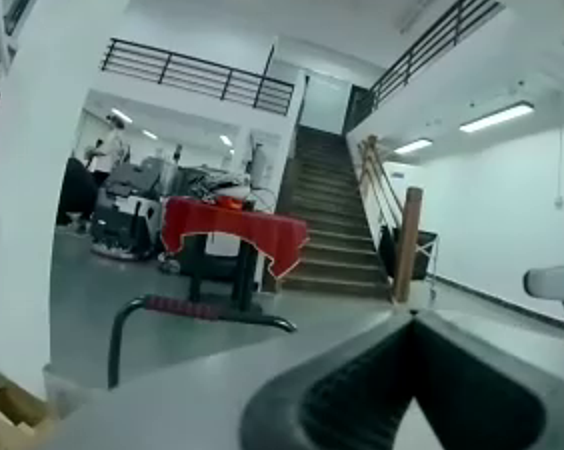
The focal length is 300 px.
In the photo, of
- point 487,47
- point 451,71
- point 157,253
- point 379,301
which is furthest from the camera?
point 157,253

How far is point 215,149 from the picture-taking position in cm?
797.5

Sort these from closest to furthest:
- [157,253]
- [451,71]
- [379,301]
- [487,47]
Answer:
[487,47], [451,71], [379,301], [157,253]

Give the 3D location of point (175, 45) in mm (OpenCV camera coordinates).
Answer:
(-2695, -3845, 6493)

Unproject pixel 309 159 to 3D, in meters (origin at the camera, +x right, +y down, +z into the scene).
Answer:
(0.461, -1.211, 5.629)

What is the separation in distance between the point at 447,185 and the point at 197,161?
19.804 feet

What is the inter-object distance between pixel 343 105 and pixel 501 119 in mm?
6065

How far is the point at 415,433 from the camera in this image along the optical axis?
49.98 inches

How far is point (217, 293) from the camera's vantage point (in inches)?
108.59

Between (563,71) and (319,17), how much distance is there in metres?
5.59

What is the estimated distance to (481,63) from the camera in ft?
6.37

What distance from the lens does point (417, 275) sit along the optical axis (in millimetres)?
3364

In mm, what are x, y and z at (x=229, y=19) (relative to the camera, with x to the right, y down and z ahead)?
(-1629, -4771, 6645)

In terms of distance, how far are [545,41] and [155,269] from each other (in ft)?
13.07

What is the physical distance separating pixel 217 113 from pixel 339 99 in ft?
11.31

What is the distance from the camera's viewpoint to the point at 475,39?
2021mm

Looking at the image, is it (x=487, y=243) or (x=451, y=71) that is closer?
(x=451, y=71)

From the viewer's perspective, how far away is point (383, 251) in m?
3.70

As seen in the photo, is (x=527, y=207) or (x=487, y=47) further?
(x=527, y=207)

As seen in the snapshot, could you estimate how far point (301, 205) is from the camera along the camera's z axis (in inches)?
173.33

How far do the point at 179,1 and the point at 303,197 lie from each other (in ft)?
18.86

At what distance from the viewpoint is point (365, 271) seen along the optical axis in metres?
3.46

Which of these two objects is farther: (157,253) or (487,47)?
(157,253)
